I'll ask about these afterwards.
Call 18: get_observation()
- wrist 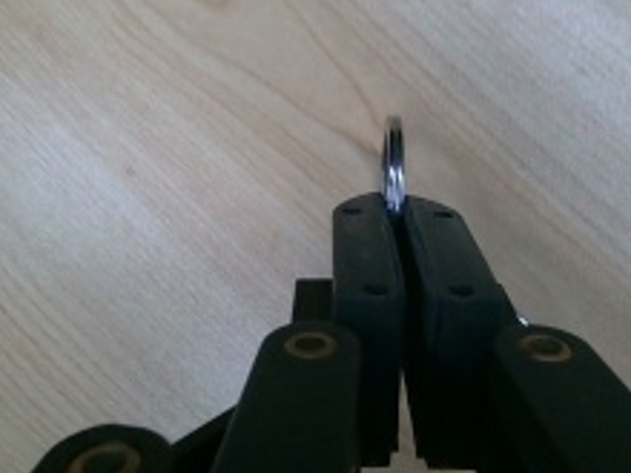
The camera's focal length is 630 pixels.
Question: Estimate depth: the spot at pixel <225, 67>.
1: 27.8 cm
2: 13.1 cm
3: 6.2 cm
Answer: 2

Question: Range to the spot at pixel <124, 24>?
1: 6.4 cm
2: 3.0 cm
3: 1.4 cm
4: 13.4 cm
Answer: 4

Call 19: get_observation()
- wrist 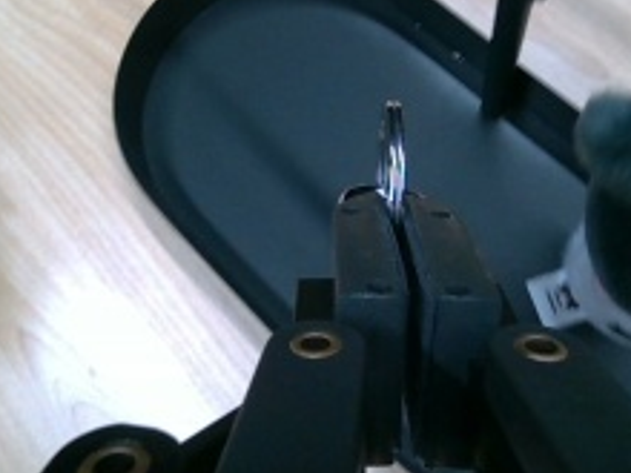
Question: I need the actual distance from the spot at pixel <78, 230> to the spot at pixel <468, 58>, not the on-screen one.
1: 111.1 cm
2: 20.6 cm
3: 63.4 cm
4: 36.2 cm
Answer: 2

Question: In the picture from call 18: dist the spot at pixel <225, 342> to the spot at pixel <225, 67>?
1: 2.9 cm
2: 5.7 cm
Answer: 2

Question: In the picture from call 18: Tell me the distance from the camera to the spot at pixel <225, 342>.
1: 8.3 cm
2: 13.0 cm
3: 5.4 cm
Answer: 2

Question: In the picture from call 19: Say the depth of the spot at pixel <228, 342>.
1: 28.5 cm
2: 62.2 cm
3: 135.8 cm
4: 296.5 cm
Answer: 1

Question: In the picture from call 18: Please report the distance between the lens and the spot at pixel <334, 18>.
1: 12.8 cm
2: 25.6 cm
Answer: 1

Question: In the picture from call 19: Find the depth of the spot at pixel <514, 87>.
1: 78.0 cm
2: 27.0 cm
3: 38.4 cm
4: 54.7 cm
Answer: 2

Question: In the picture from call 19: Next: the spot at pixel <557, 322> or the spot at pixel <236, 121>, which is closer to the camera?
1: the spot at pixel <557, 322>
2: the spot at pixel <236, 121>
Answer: 1

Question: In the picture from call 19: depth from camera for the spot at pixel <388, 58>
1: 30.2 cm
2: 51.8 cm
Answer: 1

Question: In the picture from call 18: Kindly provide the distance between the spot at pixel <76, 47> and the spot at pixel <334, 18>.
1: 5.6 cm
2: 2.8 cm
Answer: 1

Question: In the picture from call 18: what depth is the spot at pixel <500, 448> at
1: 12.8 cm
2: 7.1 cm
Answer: 2

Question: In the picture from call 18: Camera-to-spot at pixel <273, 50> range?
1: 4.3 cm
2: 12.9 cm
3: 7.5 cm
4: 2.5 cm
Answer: 2

